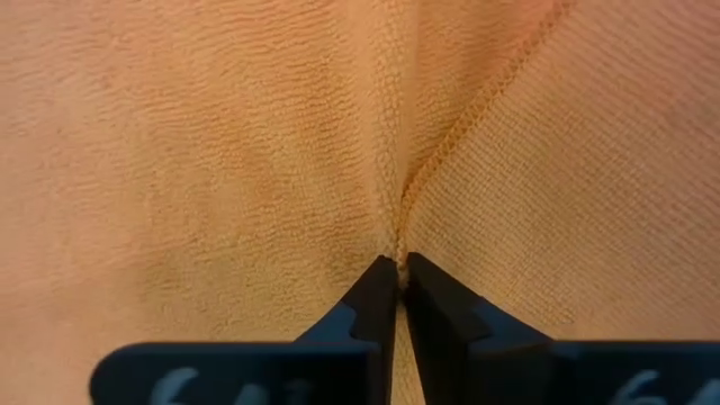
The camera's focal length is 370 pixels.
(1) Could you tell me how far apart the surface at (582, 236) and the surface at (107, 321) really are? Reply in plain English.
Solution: Between the surface at (582, 236) and the surface at (107, 321), the distance is 142 millimeters.
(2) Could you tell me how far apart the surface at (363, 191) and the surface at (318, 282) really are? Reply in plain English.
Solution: Between the surface at (363, 191) and the surface at (318, 282), the distance is 30 millimeters.
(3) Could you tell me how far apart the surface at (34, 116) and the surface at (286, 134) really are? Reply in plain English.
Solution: Between the surface at (34, 116) and the surface at (286, 134), the distance is 68 millimeters.
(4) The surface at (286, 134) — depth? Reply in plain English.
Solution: The camera is separated from the surface at (286, 134) by 100 millimeters.
